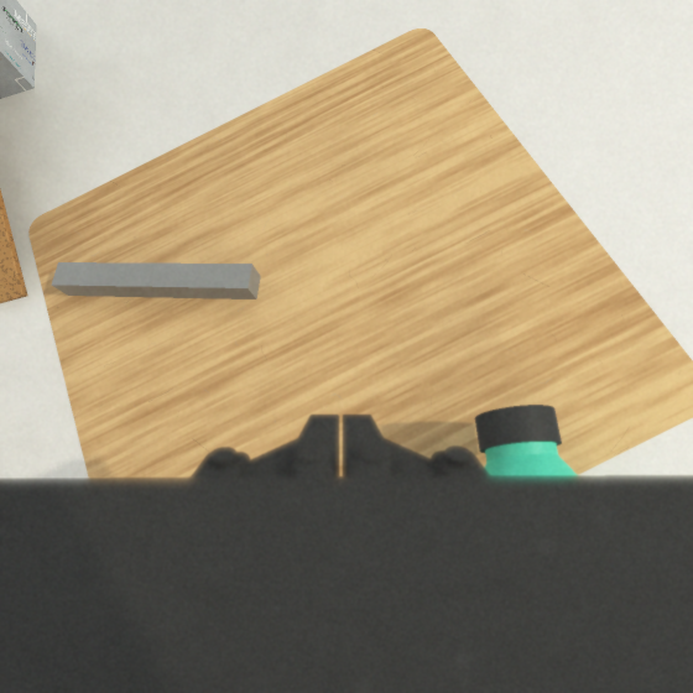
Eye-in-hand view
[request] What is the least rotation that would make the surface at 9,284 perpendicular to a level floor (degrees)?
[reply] 68
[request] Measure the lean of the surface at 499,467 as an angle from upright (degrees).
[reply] 37
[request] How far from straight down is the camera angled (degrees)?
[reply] 22
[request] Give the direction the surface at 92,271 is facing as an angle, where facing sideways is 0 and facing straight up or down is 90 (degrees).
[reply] 90
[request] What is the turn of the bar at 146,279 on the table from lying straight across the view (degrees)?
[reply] 6
